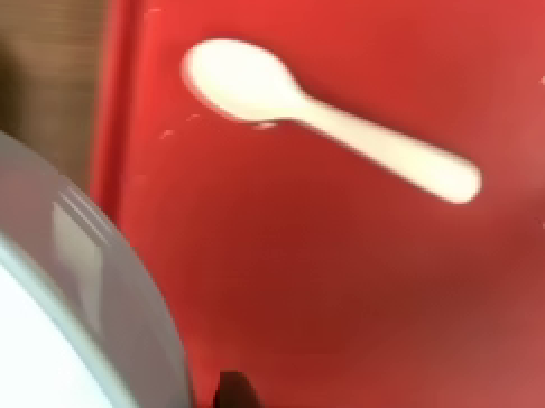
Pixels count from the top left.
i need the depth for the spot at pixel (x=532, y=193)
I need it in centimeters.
38.7 centimeters.

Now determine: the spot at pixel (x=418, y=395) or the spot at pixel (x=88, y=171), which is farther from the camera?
The spot at pixel (x=418, y=395).

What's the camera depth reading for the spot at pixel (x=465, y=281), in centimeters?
38.9 centimeters.

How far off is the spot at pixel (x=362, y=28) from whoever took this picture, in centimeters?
34.7 centimeters.

